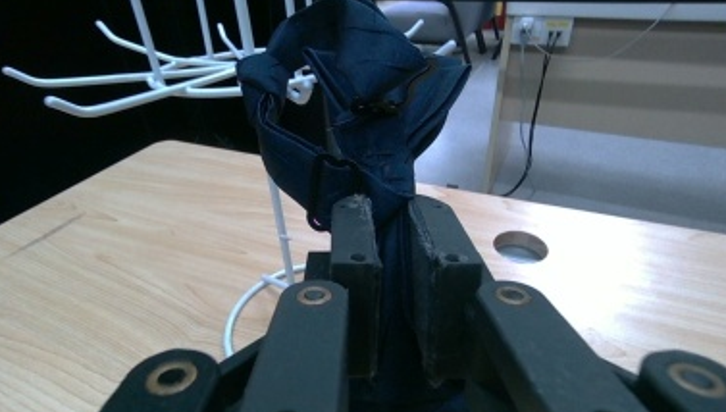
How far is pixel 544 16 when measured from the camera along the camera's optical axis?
124.1cm

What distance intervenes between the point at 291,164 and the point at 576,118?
1483 mm

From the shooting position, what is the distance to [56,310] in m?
0.35

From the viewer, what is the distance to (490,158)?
158.1 cm

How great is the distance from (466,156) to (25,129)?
5.325 feet

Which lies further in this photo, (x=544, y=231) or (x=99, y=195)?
(x=99, y=195)

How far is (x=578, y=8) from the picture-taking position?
3.968ft

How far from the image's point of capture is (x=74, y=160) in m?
1.15

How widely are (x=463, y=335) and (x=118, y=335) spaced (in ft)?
1.11

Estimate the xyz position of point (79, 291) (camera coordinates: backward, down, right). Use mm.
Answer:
(-374, 78, -258)

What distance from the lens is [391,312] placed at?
9.2 cm

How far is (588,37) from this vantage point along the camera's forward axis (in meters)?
1.25

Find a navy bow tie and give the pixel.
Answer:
(363, 95)

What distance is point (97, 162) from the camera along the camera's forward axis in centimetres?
121.4

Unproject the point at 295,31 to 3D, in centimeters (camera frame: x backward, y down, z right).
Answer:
(-12.8, -5.3, -2.1)

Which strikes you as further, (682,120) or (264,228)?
(682,120)

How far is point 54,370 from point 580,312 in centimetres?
40.4

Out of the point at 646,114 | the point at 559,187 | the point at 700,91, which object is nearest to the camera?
the point at 700,91
